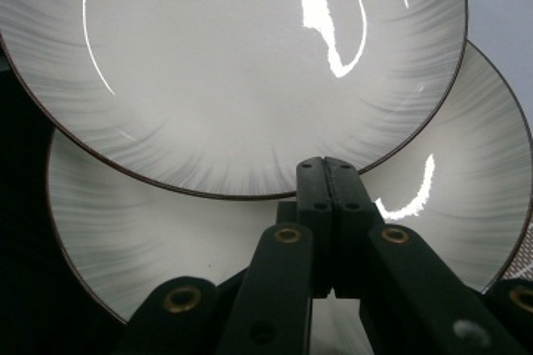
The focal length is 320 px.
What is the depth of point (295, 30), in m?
0.167
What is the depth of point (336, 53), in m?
0.166
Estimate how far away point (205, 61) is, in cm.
16.0
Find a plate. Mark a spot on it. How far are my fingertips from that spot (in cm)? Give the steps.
Where the fingertips would meet: at (322, 202), depth ≈ 11.2 cm
Plate: at (205, 92), depth ≈ 15.5 cm
Ahead = object depth - fingertip depth = 15.5 - 11.2 = 4.3 cm
Right of the fingertips ≈ -5.3 cm
Down from the fingertips ≈ -5.0 cm
Total distance = √(ahead² + right² + down²) = √(4.3² + (-5.3)² + (-5.0)²) = 8.5 cm
